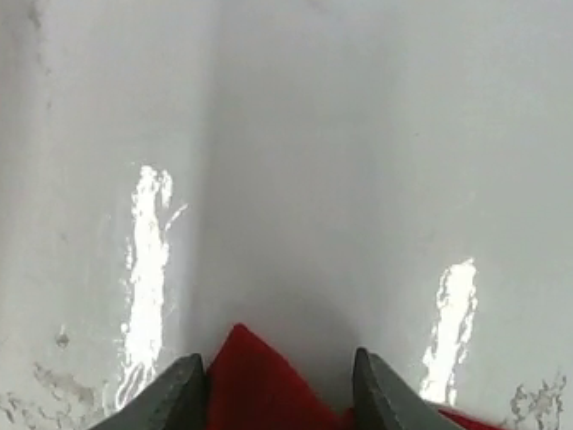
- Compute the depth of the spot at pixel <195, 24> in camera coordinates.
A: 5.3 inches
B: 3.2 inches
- A
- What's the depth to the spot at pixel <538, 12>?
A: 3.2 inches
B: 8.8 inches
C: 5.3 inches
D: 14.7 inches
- C
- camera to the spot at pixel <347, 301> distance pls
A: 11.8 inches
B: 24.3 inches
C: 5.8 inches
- C
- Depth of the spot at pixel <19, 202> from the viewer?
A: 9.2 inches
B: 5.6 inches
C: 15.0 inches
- B
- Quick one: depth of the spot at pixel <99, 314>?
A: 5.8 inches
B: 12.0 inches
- A
